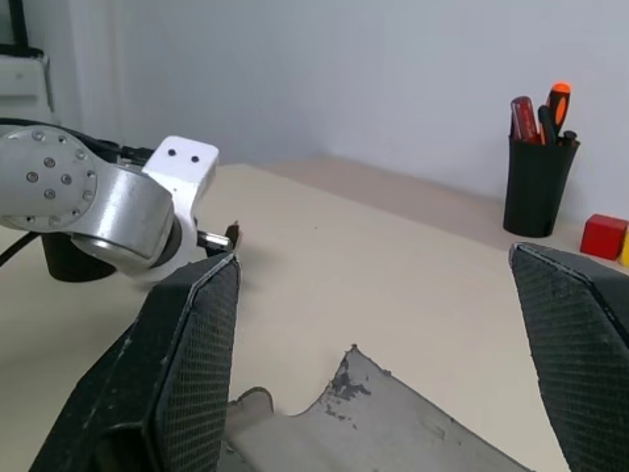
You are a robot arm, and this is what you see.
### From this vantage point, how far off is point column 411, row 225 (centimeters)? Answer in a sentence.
Measured from the camera, point column 411, row 225 is 63.8 cm away.

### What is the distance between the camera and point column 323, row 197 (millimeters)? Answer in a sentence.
The distance between the lens and point column 323, row 197 is 733 mm.

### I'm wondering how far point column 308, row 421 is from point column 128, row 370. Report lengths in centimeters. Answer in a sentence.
The actual distance between point column 128, row 370 and point column 308, row 421 is close to 25.0 cm.

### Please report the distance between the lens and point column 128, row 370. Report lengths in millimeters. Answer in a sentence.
From the lens, point column 128, row 370 is about 64 mm away.

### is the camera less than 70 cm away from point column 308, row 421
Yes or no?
yes

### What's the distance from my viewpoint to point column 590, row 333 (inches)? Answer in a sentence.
Looking through the camera, point column 590, row 333 is about 2.9 in away.

